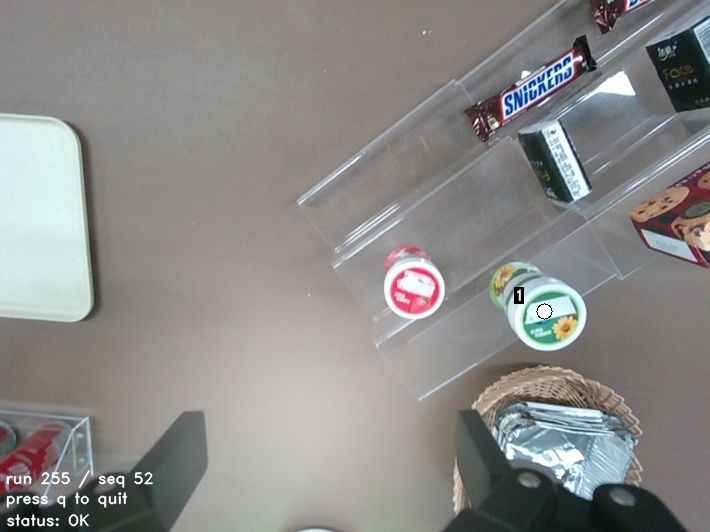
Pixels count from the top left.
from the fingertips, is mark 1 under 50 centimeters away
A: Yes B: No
A
